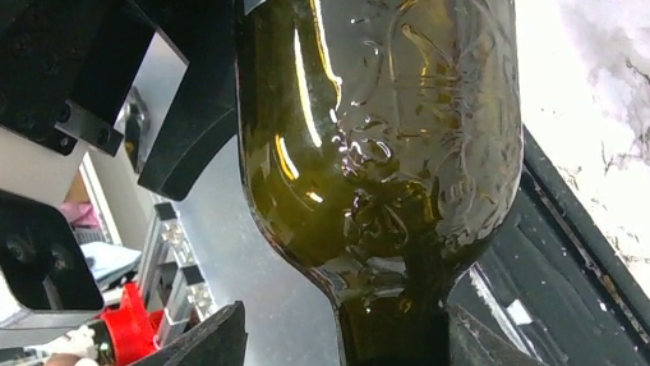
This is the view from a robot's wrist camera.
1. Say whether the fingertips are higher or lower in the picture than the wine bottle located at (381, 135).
lower
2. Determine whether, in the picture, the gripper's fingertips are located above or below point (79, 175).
below
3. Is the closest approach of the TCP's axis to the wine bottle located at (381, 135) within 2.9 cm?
no
